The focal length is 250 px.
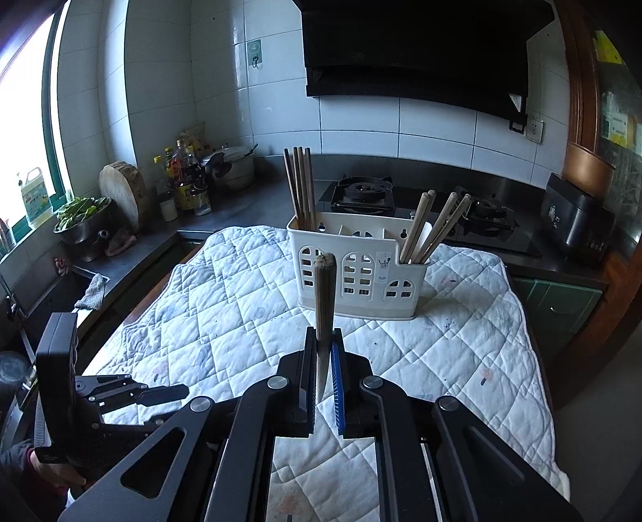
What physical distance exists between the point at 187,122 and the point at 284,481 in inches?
53.63

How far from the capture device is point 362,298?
1.176ft

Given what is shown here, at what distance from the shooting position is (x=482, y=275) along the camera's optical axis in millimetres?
436

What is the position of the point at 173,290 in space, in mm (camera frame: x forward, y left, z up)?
(458, 310, -35)

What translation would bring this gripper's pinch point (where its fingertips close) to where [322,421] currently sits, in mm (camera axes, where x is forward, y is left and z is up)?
(123, -2, -135)

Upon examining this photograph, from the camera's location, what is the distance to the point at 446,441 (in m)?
0.049

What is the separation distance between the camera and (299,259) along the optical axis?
349 millimetres

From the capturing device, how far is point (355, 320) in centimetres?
37.8

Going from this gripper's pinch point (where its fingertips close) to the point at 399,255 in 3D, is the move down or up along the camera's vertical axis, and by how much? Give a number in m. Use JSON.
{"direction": "up", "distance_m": 0.060}

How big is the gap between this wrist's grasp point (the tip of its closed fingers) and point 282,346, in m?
0.231

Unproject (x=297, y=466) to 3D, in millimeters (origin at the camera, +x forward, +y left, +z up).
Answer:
(207, 24, -208)

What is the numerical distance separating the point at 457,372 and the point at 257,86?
1219mm

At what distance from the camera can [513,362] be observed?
27.3 centimetres

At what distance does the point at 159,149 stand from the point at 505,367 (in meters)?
1.313

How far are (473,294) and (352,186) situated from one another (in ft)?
1.818

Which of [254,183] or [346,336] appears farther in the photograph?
[254,183]

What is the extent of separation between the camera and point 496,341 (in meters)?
0.310

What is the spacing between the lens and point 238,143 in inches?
40.90

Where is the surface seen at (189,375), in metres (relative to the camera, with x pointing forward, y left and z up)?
(0.300, 0.188, -0.147)

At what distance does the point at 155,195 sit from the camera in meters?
0.847

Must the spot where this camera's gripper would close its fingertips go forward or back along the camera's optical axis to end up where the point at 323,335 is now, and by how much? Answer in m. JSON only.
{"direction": "back", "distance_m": 0.023}

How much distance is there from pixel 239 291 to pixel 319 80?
84.9cm

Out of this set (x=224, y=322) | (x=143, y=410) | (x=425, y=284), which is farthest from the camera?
(x=425, y=284)

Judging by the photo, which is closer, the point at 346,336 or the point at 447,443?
the point at 447,443

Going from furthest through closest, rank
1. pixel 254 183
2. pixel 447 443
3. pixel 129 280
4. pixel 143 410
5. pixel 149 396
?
pixel 254 183 → pixel 129 280 → pixel 143 410 → pixel 149 396 → pixel 447 443

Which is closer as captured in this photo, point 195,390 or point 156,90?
point 195,390

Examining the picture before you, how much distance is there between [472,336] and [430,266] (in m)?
0.188
